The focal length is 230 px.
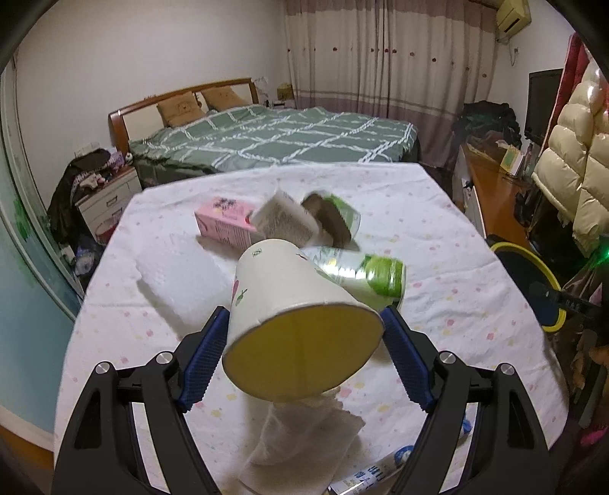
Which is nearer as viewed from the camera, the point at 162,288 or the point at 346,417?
the point at 346,417

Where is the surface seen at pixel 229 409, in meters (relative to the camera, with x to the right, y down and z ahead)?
(-0.058, 0.125, 0.148)

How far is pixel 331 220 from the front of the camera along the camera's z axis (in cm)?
23.8

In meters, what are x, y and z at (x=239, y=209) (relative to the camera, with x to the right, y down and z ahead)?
(-0.080, -0.053, 0.293)

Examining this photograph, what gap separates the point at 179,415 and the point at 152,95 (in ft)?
8.512

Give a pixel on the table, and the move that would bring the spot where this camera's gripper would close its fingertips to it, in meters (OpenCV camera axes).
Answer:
(437, 229), offset (0.208, -0.069, 0.188)

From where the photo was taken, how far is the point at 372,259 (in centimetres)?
19.4

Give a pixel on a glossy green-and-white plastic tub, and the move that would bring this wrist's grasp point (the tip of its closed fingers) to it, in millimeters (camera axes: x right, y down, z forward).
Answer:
(365, 274), offset (51, -16, 52)

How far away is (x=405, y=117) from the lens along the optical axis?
7.793ft

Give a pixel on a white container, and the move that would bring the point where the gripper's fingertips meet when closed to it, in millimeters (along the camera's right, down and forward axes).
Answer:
(286,220), offset (-15, -64, 90)

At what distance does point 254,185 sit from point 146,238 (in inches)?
8.31

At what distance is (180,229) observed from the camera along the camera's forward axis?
1.082ft

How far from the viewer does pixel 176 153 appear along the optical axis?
1.292 m

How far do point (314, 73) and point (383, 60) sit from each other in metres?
0.983

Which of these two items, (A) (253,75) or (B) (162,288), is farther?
(A) (253,75)

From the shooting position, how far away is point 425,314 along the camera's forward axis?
0.692ft

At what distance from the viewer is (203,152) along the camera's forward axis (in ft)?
4.010

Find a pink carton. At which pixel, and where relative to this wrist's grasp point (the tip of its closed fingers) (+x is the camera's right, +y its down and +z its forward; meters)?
[224, 224], offset (-0.095, -0.067, 0.147)

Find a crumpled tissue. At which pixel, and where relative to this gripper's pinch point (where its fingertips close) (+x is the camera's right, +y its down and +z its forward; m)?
(296, 429), offset (-0.004, 0.088, -0.003)

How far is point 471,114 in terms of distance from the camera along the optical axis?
1561mm

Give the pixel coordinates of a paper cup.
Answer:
[300, 320]

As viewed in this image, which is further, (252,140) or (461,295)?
(252,140)

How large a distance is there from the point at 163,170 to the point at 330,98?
97.42 inches
